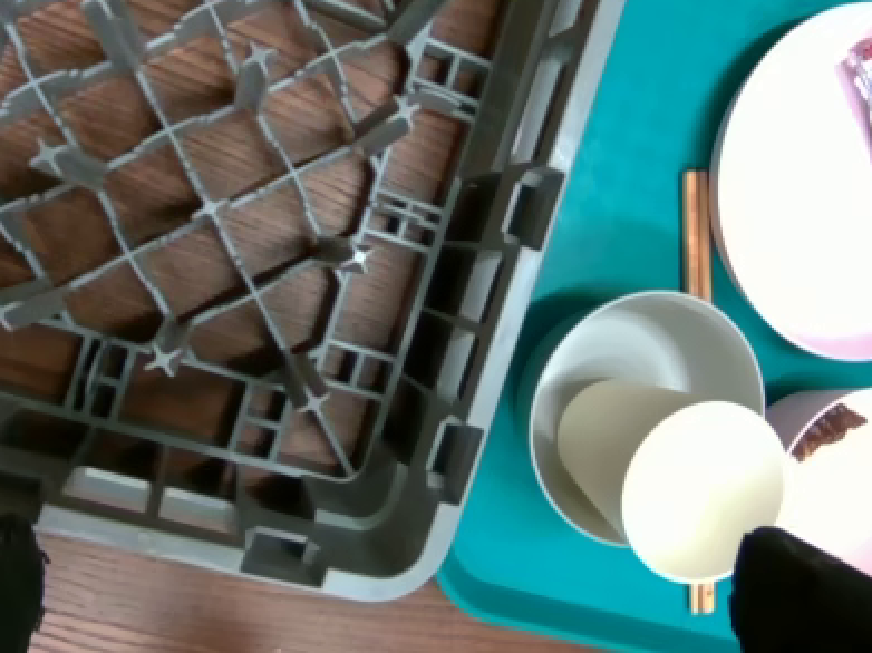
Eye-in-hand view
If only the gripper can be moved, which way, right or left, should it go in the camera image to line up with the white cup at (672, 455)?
right
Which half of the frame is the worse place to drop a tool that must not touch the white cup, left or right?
right
